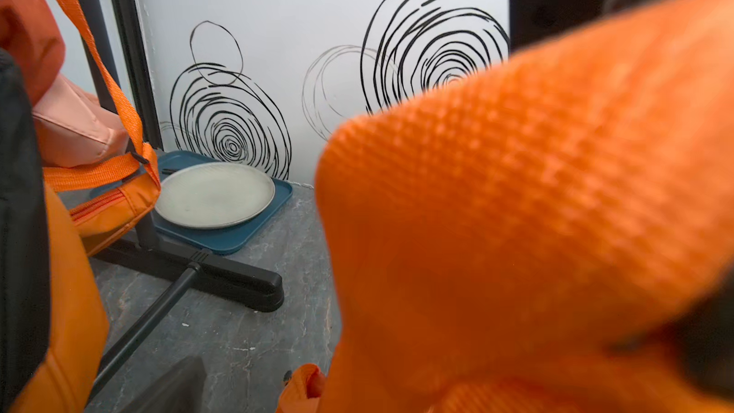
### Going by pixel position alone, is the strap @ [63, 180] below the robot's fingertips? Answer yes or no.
No

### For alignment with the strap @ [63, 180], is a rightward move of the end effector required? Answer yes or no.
No

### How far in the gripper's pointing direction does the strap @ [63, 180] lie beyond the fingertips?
6.8 in

